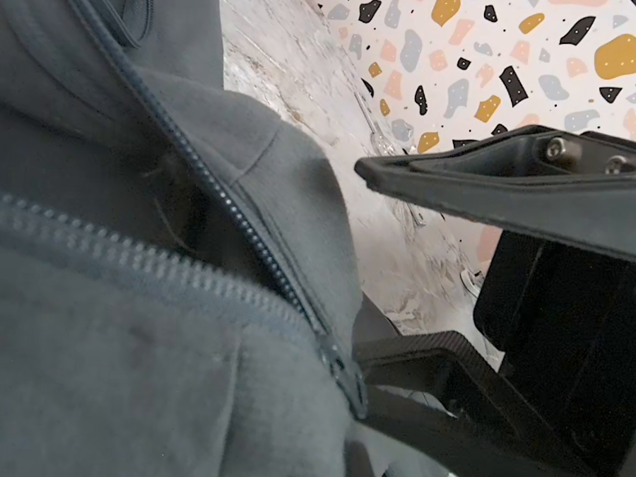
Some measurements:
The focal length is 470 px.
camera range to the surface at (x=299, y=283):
10 cm
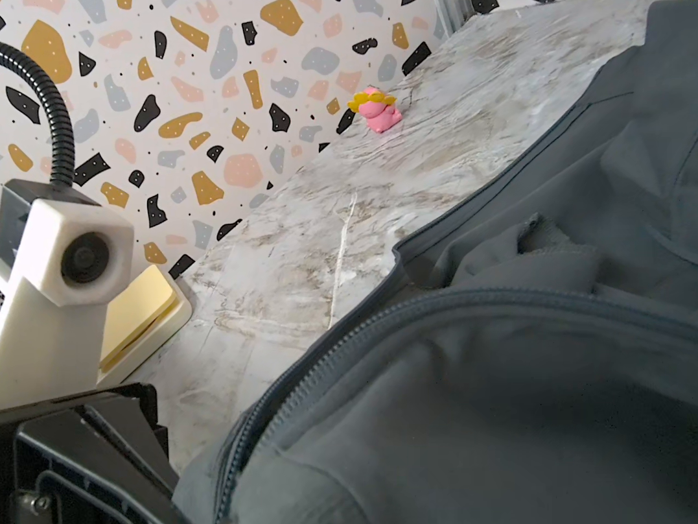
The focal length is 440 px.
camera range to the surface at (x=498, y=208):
37 cm
